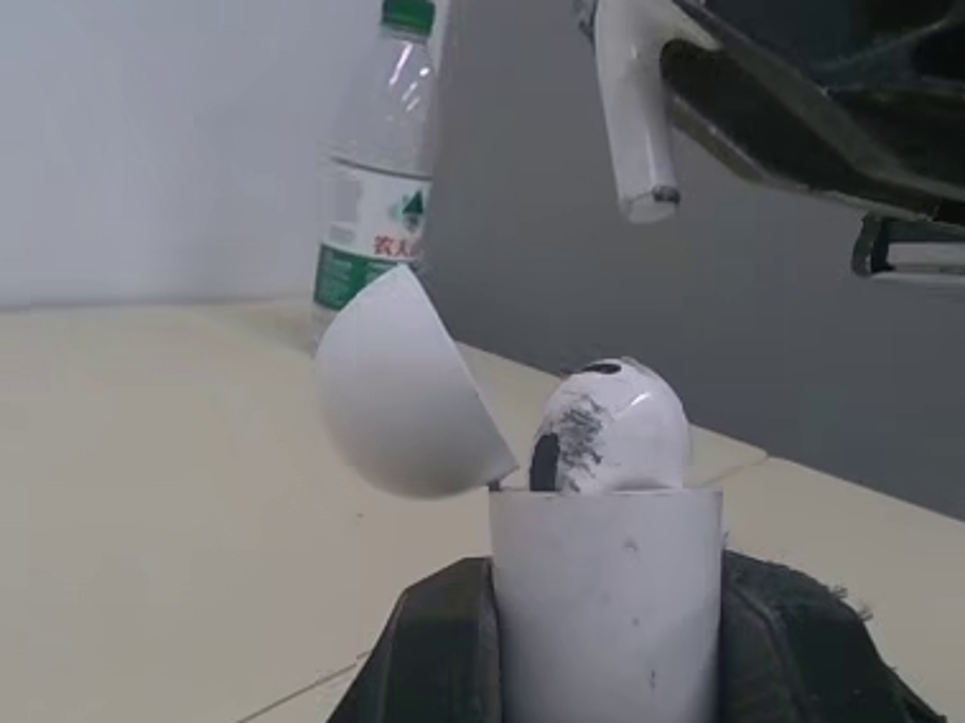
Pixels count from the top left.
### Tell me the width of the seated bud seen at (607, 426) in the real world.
1.2 centimeters wide.

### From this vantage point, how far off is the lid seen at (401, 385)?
Estimated at 9.0 centimeters.

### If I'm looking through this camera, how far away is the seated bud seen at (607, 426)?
Roughly 8.2 centimeters.

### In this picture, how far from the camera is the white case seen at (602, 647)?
About 7.9 centimeters.

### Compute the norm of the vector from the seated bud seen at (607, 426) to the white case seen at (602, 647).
That's roughly 1.8 centimeters.

